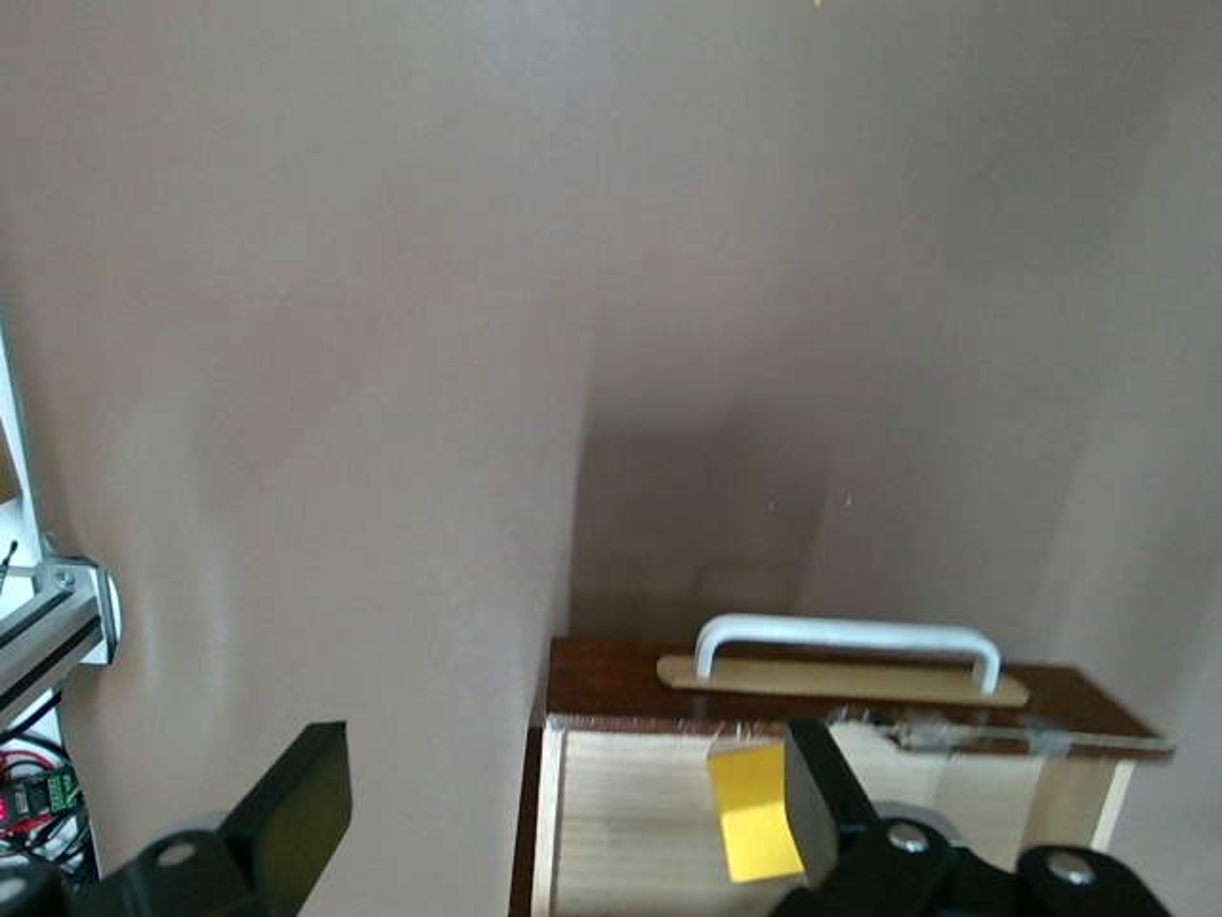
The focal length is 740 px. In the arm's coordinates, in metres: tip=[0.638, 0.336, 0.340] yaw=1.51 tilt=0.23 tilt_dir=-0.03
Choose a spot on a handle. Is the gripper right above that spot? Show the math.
Handle: pixel (757, 629)
Spot straight below the gripper: (589, 377)
Gap right in the image ≈ 0.088 m
Gap up in the image ≈ -0.102 m
Image right, in the arm's axes = (cos(yaw), sin(yaw)) = (cos(1.51), sin(1.51)) = (0.061, 0.998)
Image up, in the arm's axes = (-sin(yaw), cos(yaw)) = (-0.998, 0.061)
Move = gap right × image right + gap up × image up = 0.088 × (0.061, 0.998) + (-0.102) × (-0.998, 0.061) = (0.107, 0.082) m
Target = tip + move = (0.638, 0.336) + (0.107, 0.082) = (0.745, 0.418) m
Length of the move = √(0.107² + 0.082²) = 0.135 m
Lined up (within 0.02 m)? 0.135 ≥ 0.02, so no
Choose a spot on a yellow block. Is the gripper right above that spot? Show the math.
Yellow block: pixel (749, 778)
Spot straight below the gripper: (589, 377)
Gap right in the image ≈ 0.089 m
Gap up in the image ≈ -0.199 m
Image right, in the arm's axes = (cos(yaw), sin(yaw)) = (cos(1.51), sin(1.51)) = (0.061, 0.998)
Image up, in the arm's axes = (-sin(yaw), cos(yaw)) = (-0.998, 0.061)
Move = gap right × image right + gap up × image up = 0.089 × (0.061, 0.998) + (-0.199) × (-0.998, 0.061) = (0.204, 0.077) m
Target = tip + move = (0.638, 0.336) + (0.204, 0.077) = (0.842, 0.413) m
Length of the move = √(0.204² + 0.077²) = 0.218 m
Lined up (within 0.02 m)? 0.218 ≥ 0.02, so no
